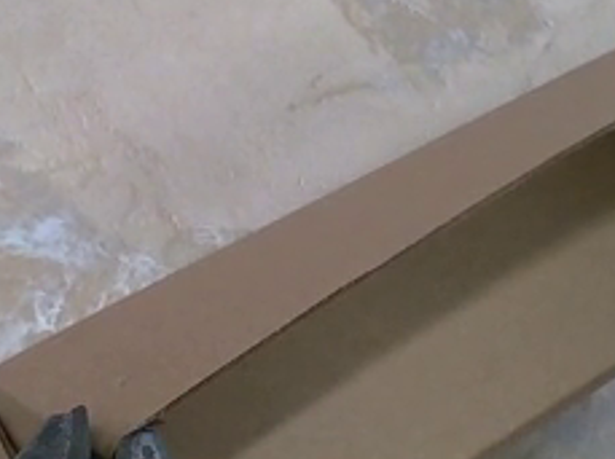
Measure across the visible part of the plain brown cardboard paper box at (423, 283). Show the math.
Physical span: about 5.6 cm
Endpoints: (369, 176), (503, 439)
Span in the image = sqrt((503 - 369)^2 + (439 - 176)^2) = 295 px
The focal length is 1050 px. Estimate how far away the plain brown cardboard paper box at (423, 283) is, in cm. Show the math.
Depth = focal length * physical span / span in the image = 1050 * 5.6 / 295 = 19.9 cm
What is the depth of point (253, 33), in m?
0.348
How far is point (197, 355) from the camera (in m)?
0.161
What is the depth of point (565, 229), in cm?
21.7
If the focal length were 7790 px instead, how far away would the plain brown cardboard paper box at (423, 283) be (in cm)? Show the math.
Depth = focal length * physical span / span in the image = 7790 * 5.6 / 295 = 147.9 cm
